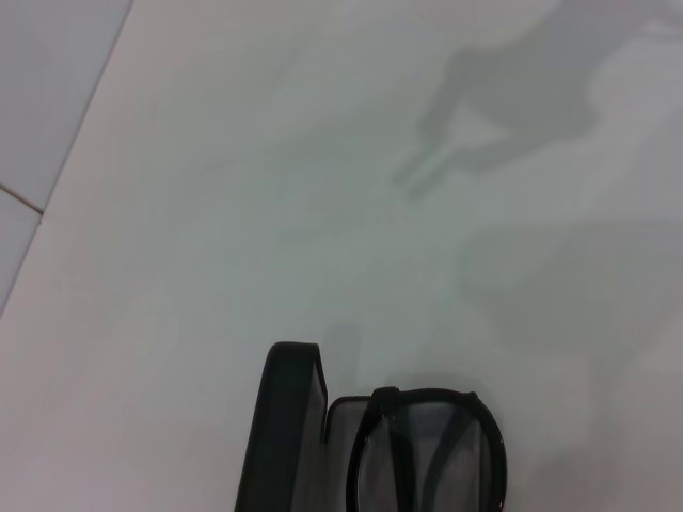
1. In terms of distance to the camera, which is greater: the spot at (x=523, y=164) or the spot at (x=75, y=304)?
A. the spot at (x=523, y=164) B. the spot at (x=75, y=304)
B. the spot at (x=75, y=304)
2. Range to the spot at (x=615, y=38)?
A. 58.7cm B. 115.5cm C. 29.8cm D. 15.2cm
C. 29.8cm
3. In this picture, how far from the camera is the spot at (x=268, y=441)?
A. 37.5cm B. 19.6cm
B. 19.6cm
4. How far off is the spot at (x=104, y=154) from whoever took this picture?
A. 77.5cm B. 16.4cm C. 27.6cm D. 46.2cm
D. 46.2cm
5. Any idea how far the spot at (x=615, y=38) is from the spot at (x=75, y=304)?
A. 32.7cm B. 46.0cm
A. 32.7cm
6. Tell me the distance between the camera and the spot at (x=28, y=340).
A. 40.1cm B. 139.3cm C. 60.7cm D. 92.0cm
A. 40.1cm
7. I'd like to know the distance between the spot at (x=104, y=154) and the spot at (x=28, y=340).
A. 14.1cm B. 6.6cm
A. 14.1cm
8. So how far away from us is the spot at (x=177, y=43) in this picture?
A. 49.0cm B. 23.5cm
A. 49.0cm
